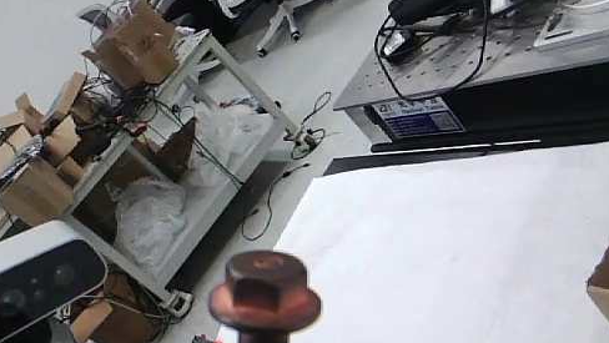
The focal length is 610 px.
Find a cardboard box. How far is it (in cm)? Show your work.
Location: (38, 196)
Edge pixels: (15, 176), (60, 216)
Size in the image = sqrt((60 - 15)**2 + (216 - 176)**2) = 60 px
Actual size ~ 18.6 cm
Distance from the camera = focal length * actual size / size in the image = 610 * 18.6 / 60 = 189.1 cm
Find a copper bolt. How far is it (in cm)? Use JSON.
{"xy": [266, 299], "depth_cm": 10.0}
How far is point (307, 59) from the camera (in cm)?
312.2
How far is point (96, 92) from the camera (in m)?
2.39
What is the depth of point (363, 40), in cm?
275.8
